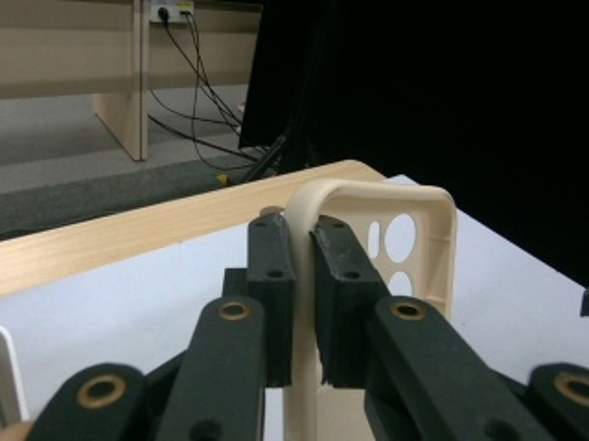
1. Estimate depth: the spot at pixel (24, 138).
174.1cm
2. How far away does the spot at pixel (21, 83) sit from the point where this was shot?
132.9cm
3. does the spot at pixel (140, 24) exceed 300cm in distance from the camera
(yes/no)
No
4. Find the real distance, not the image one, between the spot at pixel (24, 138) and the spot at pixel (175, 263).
180.4cm
